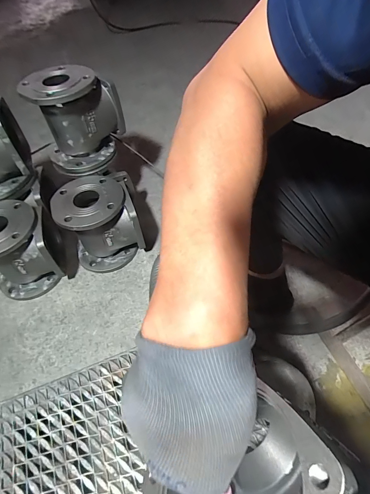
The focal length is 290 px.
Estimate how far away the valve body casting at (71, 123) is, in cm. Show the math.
Opposite edges: (46, 68), (98, 171)
Actual span ~ 29.1 cm
Span in the image = sqrt((98 - 46)**2 + (171 - 68)**2) = 115 px
Depth = focal length * actual span / span in the image = 290 * 29.1 / 115 = 73.4 cm
